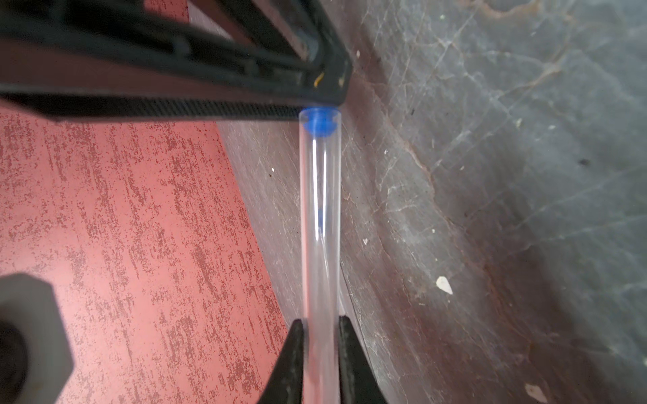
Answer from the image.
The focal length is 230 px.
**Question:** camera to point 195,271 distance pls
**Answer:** 0.51 metres

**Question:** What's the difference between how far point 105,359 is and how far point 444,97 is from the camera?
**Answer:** 0.32 metres

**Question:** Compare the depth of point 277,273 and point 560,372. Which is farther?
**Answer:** Point 277,273

